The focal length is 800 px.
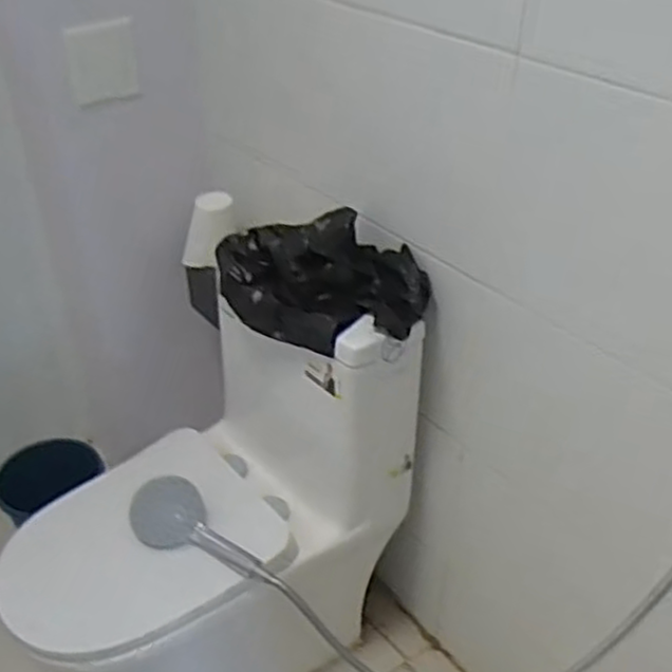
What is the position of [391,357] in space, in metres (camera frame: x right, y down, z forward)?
(0.078, 0.033, 1.160)

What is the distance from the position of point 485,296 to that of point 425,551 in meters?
0.519

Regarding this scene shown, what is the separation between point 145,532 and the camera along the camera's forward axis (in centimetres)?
122.2

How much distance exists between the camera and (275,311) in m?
1.189

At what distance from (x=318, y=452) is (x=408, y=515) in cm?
25.8

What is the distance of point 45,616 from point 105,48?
3.072 feet

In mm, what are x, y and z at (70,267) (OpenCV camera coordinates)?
(-588, -149, 1748)

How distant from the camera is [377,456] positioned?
127.1cm

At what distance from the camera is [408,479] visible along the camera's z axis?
53.40 inches

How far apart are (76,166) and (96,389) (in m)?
0.587

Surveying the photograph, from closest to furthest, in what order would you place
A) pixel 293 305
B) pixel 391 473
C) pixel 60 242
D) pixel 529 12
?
1. pixel 529 12
2. pixel 293 305
3. pixel 391 473
4. pixel 60 242

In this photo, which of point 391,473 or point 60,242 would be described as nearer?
point 391,473

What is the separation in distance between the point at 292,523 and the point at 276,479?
0.292 feet

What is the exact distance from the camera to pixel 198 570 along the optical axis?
1.177 meters

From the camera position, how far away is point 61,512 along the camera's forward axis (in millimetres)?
1273

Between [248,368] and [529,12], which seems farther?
[248,368]

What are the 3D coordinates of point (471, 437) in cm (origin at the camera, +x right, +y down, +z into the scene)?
(22.6, 17.3, 134.5)

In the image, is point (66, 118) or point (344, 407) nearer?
point (344, 407)

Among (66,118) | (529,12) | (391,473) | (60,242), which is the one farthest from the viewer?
(60,242)

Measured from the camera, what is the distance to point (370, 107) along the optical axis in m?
1.336

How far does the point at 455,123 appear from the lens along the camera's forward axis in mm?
1248

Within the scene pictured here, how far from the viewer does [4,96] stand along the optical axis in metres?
1.530

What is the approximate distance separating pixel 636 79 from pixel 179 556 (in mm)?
879
